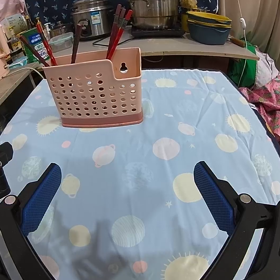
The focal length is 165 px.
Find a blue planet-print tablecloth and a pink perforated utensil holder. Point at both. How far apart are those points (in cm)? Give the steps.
Blue planet-print tablecloth: at (153, 153), depth ≈ 28.2 cm
Pink perforated utensil holder: at (98, 94), depth ≈ 30.0 cm
Difference across the image ≈ 14.5 cm
Depth difference = 30.0 - 28.2 = 1.8 cm
Straight-line distance = √(difference across the image² + depth difference²) = √(14.5² + 1.8²) = 14.6 cm
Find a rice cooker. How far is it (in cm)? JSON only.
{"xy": [93, 17], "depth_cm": 77.1}
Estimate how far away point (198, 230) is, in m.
0.173
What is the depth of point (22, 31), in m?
0.924
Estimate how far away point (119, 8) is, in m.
0.253
